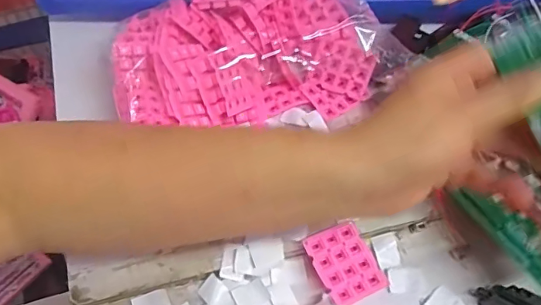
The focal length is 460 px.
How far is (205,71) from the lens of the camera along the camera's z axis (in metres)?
0.420

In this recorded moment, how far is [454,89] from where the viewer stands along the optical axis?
0.267 m

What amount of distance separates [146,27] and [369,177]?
0.988 feet

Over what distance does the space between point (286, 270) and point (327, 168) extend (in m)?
0.171

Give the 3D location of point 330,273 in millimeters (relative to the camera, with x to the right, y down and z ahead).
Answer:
(48, 97, 389)

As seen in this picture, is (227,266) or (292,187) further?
(227,266)

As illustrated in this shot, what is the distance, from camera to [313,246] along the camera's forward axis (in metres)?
0.398

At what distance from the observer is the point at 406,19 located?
1.747ft

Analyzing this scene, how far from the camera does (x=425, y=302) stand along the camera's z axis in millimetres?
402

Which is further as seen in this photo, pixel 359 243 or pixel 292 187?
pixel 359 243

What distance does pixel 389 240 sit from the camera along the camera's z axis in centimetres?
42.6

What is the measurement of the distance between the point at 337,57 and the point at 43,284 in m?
0.589

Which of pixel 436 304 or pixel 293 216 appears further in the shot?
pixel 436 304

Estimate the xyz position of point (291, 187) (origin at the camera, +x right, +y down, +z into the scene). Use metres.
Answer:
(0.011, 0.020, 0.265)

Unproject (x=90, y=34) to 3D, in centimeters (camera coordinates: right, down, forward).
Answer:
(-21.2, -13.9, 52.1)

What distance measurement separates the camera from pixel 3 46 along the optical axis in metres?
1.162

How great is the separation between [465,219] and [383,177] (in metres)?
0.218

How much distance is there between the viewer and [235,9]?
1.462ft

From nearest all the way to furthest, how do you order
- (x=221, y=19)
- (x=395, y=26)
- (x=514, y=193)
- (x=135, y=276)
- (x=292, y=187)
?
(x=292, y=187) → (x=514, y=193) → (x=135, y=276) → (x=221, y=19) → (x=395, y=26)

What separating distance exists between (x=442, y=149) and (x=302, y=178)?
2.94 inches

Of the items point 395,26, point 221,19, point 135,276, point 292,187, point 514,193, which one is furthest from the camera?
point 395,26

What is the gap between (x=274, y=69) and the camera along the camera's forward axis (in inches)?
18.86
